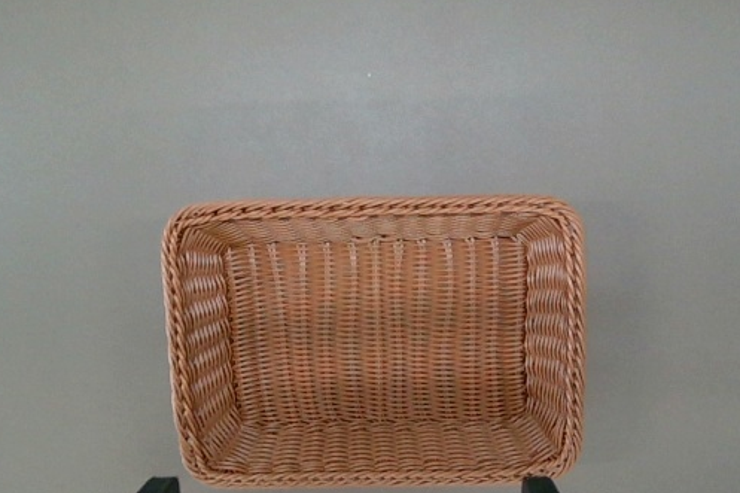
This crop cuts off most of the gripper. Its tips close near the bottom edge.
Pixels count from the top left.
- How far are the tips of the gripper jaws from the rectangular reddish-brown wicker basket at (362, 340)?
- 37.0 cm
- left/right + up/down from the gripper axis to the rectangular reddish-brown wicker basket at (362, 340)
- left: 1.5 cm, then down: 3.4 cm
